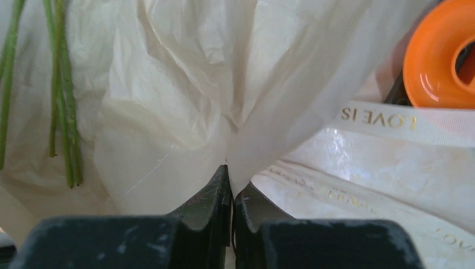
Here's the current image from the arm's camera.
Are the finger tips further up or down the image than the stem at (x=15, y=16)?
Down
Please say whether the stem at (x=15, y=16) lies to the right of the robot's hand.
No
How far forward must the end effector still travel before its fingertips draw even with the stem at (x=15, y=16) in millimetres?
143 mm
